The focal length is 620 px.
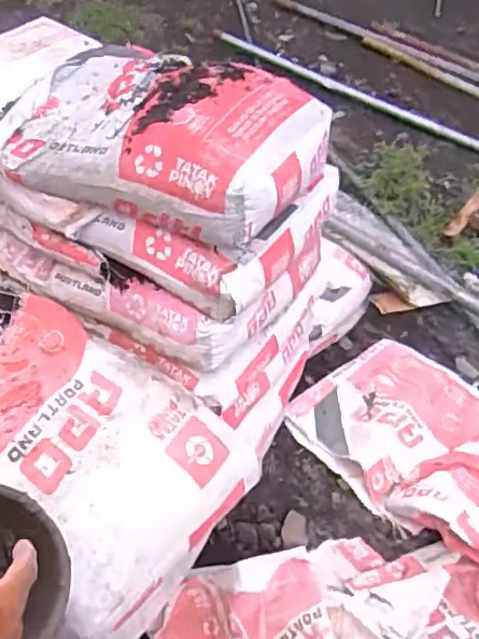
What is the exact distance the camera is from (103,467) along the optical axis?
81.7 cm

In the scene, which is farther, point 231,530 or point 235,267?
point 231,530

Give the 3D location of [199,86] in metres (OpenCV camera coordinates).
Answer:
(-0.061, -0.348, 0.922)

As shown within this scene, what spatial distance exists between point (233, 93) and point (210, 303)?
321 millimetres

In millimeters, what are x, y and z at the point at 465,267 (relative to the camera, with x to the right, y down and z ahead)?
(694, -163, 2042)

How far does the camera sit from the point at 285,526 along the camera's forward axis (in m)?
1.394

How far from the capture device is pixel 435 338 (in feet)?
6.023

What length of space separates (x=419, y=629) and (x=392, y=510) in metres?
0.251

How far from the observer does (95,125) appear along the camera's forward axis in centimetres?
89.2

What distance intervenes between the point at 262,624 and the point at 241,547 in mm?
197

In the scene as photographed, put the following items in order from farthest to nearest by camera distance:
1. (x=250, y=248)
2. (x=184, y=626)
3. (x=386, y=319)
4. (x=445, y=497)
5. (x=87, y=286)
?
1. (x=386, y=319)
2. (x=445, y=497)
3. (x=184, y=626)
4. (x=87, y=286)
5. (x=250, y=248)

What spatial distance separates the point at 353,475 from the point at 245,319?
2.260ft

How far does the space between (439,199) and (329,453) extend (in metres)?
1.074

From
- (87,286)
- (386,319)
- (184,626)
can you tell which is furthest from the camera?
(386,319)

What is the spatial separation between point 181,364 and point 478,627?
2.597 feet

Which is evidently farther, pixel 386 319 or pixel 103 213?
pixel 386 319

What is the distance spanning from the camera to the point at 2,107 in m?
0.947

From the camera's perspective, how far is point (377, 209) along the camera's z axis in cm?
221.9

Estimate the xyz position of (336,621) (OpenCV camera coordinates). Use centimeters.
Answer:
(17.7, 56.4, 120.7)

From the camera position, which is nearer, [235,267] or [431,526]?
[235,267]

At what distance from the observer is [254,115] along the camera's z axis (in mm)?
910

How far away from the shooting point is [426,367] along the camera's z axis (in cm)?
171.8

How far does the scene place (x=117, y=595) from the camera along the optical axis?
747 mm
